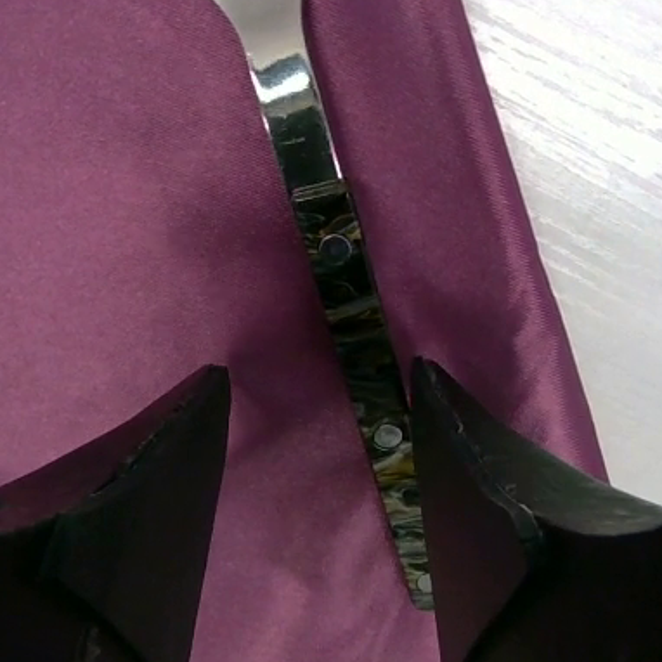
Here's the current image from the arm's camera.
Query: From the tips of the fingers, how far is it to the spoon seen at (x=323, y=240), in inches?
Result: 1.2 inches.
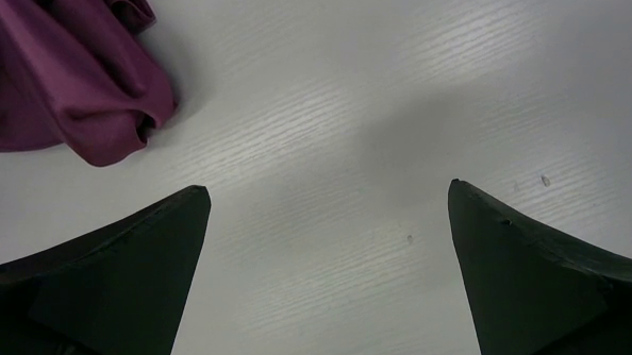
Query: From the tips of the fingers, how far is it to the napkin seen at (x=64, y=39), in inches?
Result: 7.5 inches.
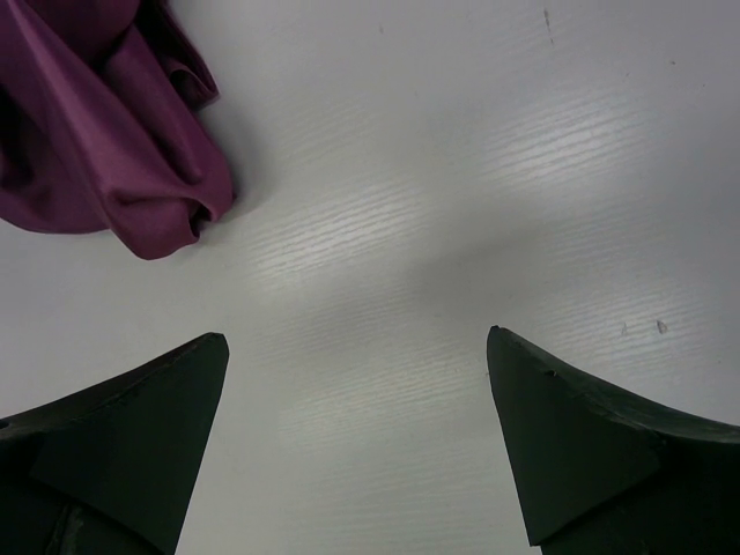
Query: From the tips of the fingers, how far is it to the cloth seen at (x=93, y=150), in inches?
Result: 6.8 inches.
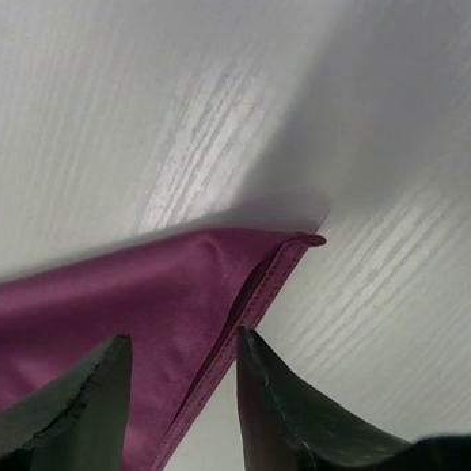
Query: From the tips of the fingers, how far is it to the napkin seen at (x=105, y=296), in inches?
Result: 3.1 inches.
